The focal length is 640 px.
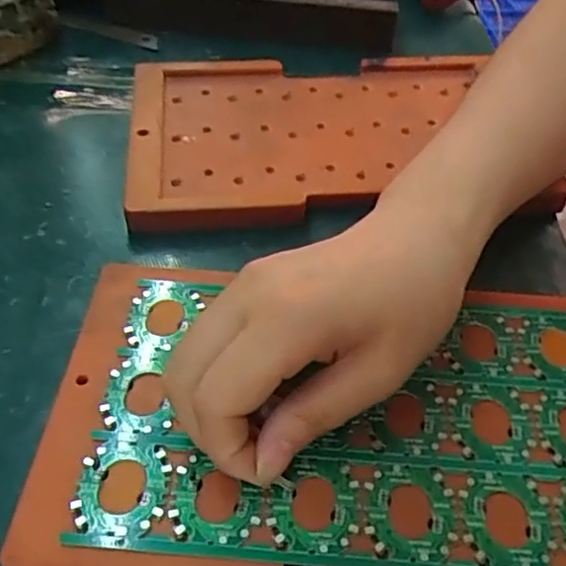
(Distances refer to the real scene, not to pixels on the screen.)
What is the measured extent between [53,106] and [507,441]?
32.4cm

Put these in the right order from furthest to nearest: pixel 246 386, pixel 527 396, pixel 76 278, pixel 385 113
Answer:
pixel 385 113 > pixel 76 278 > pixel 527 396 > pixel 246 386

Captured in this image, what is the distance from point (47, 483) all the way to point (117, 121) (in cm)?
24.4

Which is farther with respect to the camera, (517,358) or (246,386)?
(517,358)

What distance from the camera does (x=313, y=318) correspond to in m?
0.204

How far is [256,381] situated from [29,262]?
0.172 m

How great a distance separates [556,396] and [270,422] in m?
0.122

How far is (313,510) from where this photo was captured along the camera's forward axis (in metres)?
0.225

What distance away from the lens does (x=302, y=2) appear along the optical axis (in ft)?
1.473

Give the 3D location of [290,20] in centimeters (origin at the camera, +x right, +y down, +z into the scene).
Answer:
(0.6, -18.4, 45.5)

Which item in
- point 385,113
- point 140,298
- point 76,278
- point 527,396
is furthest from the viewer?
point 385,113

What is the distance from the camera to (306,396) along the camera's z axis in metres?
0.219

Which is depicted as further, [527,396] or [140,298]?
[140,298]

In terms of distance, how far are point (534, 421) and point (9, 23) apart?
1.282 ft

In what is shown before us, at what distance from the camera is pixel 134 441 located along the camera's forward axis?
238mm

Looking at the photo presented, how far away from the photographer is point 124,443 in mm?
237

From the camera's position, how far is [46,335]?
0.948 feet

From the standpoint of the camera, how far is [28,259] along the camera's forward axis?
321mm

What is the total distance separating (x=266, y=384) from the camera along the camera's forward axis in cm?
20.3

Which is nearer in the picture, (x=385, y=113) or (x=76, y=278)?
(x=76, y=278)

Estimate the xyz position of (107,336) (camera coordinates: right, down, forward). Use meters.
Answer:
(-0.075, 0.023, 0.271)

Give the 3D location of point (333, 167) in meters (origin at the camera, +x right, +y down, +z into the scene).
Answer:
(0.028, -0.065, 0.360)

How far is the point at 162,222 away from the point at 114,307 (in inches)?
2.57
